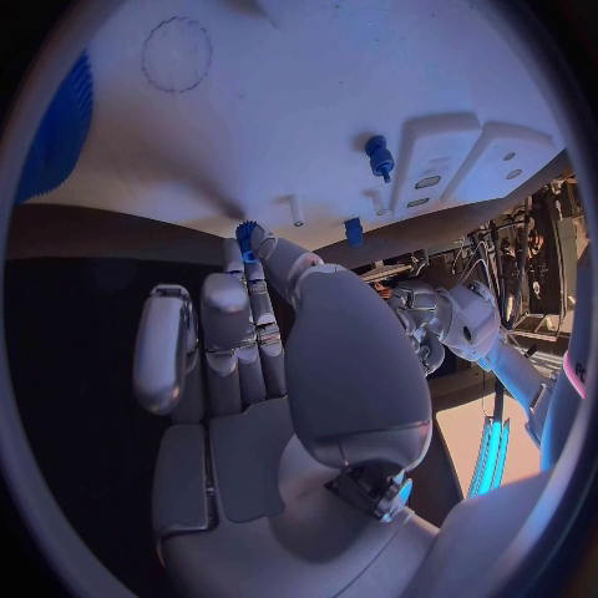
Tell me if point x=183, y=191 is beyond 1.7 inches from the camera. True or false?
true
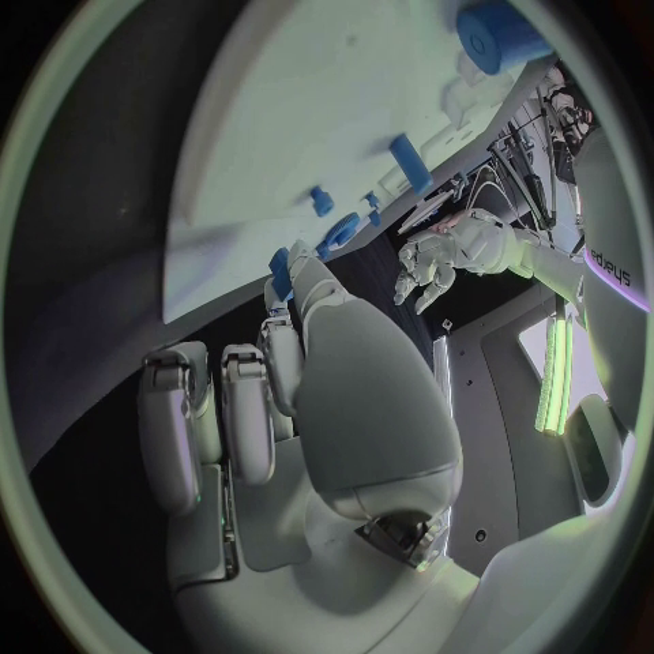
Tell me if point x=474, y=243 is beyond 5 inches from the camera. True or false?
true
